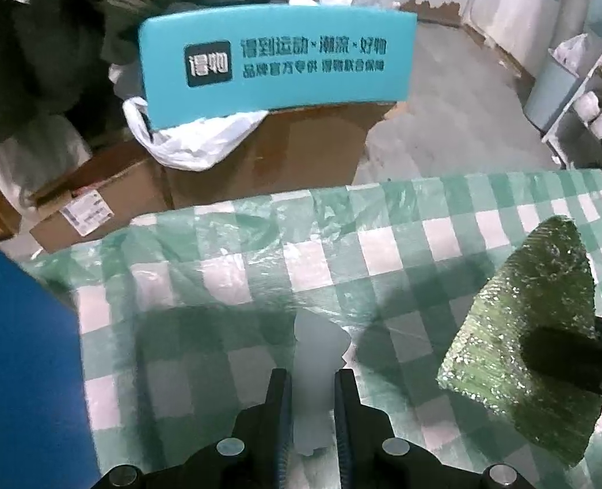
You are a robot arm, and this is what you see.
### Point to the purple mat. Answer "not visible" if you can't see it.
not visible

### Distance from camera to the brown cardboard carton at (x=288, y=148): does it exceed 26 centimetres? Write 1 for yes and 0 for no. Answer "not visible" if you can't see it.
1

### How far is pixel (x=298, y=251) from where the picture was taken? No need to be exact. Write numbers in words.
twenty-six centimetres

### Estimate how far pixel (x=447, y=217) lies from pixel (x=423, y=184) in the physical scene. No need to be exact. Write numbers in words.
four centimetres

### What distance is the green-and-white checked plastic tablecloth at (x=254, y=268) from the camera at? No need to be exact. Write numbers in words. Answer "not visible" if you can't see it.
twenty-four centimetres

